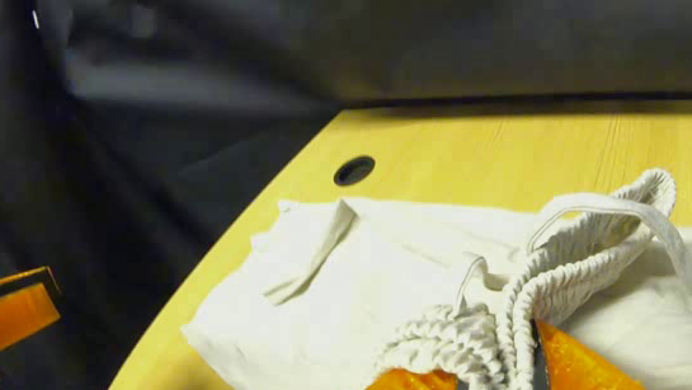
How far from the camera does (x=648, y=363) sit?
10.7 cm

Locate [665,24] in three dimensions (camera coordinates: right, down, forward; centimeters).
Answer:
(19.4, -12.5, 17.5)

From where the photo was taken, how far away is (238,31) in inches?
16.17

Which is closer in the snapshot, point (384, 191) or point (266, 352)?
point (266, 352)

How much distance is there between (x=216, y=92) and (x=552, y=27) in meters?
0.415

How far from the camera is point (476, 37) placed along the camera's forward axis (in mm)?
276

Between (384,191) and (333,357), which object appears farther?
(384,191)

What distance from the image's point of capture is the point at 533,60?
0.871ft

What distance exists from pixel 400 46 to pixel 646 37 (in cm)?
20.2

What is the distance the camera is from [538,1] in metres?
0.218

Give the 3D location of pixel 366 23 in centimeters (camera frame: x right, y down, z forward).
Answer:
(0.8, -16.4, 32.0)

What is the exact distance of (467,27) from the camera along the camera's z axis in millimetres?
271

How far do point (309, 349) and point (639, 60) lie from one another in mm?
308

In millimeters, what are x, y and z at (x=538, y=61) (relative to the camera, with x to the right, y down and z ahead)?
(140, -115, 264)

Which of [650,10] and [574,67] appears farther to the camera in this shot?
[574,67]

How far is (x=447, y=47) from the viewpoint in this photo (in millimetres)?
301

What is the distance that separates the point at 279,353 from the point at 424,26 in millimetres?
286

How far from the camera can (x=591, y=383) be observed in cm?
8.2

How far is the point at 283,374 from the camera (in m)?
0.224

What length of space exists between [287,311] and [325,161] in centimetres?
21.5

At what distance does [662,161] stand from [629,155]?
2.6cm
